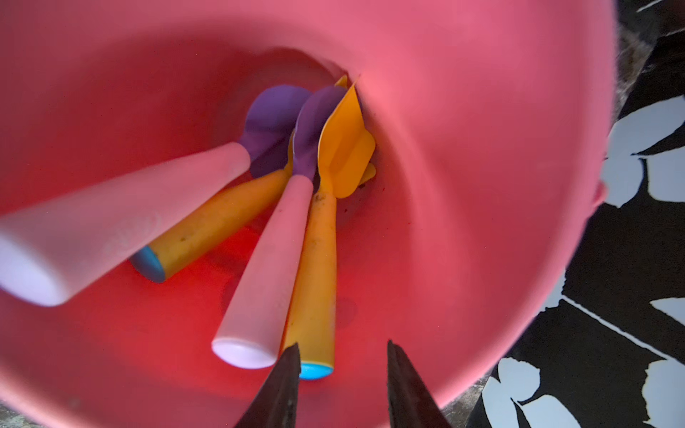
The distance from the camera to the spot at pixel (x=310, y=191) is 14.8 cm.
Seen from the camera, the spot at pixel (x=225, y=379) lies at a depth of 10.9 cm.
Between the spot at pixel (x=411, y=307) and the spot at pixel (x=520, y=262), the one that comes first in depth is the spot at pixel (x=520, y=262).
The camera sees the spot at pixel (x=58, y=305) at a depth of 8.4 cm.
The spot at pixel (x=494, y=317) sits 10.0 cm from the camera.
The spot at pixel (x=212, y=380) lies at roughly 10.7 cm from the camera.
